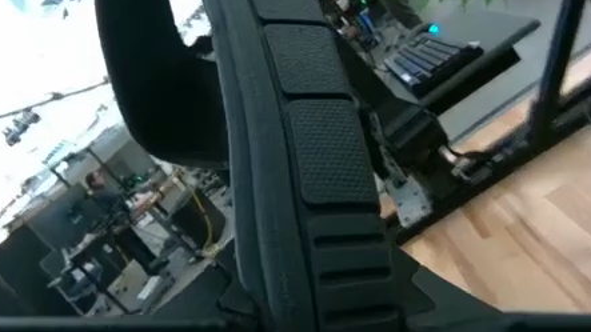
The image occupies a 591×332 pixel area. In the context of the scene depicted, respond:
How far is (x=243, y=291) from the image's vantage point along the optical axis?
2.58 inches

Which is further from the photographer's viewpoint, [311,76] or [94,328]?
[311,76]

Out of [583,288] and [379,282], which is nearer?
[379,282]

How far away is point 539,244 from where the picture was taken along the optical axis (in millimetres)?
579

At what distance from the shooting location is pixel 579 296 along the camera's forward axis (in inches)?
18.90

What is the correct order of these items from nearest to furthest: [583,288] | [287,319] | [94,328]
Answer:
[94,328] < [287,319] < [583,288]

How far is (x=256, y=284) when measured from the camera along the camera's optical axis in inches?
2.58

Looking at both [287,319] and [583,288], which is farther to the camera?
[583,288]

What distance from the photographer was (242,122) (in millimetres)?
77

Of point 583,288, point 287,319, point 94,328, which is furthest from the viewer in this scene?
point 583,288

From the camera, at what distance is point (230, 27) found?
80 millimetres

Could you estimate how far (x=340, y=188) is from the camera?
0.235 ft

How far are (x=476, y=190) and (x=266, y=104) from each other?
2.416 feet

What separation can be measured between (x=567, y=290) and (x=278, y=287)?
53.8 centimetres

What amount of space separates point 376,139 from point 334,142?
57.3cm

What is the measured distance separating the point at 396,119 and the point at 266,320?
0.59 m

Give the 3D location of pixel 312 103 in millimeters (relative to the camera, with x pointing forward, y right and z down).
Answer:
(77, 3, -11)

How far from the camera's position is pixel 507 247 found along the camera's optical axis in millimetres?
612

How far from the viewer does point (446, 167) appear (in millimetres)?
681

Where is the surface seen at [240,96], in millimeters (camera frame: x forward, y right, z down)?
(77, -10, -13)

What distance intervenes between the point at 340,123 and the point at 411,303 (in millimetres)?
31

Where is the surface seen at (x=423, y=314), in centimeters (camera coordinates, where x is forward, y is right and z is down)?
(6.1, 1.7, 2.0)
